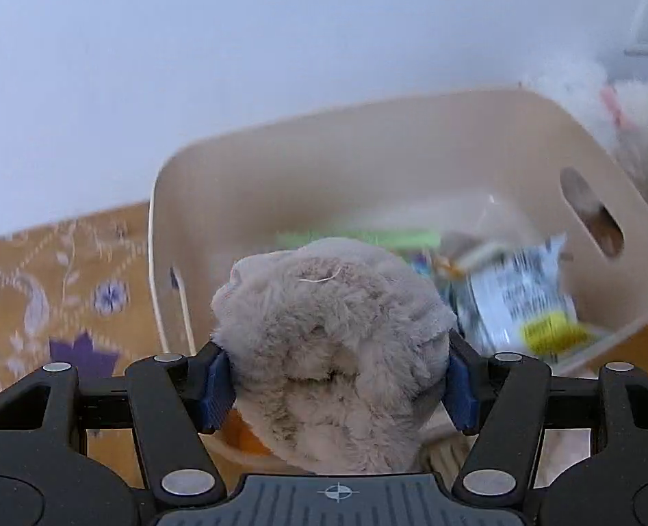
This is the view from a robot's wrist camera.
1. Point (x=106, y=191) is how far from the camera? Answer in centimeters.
About 40.5 cm.
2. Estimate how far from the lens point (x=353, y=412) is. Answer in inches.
Somewhere near 4.7 in.
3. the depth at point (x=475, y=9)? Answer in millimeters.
Depth: 360 mm.
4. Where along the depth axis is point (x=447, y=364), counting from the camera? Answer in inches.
About 4.6 in.
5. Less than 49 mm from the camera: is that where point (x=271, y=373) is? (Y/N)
N
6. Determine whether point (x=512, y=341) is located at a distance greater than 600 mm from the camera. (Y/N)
N
